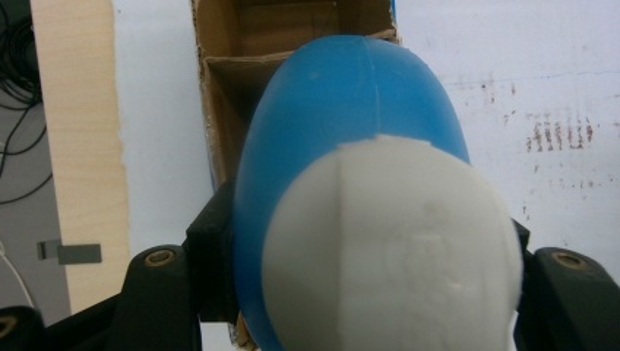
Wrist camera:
I'd like the distance from the camera to the spot at pixel (x=515, y=122).
(a) 16.1 centimeters (b) 33.0 centimeters
Answer: (b) 33.0 centimeters
Find the distance between the spot at pixel (x=603, y=18) and the camera.
(a) 15.1 centimeters (b) 70.4 centimeters (c) 32.6 centimeters
Answer: (c) 32.6 centimeters
Is the spot at pixel (x=95, y=302) at less than 59 centimeters from the camera?
(a) Yes (b) No
Answer: (a) Yes
Given the spot at pixel (x=395, y=24) and the spot at pixel (x=84, y=237), return the one farther from the camera.
(a) the spot at pixel (x=84, y=237) (b) the spot at pixel (x=395, y=24)
Answer: (a) the spot at pixel (x=84, y=237)
Between the spot at pixel (x=395, y=24) and the spot at pixel (x=95, y=302), how far is it?
(a) 12.1 centimeters (b) 22.0 centimeters (c) 73.6 centimeters (d) 40.3 centimeters
Answer: (d) 40.3 centimeters
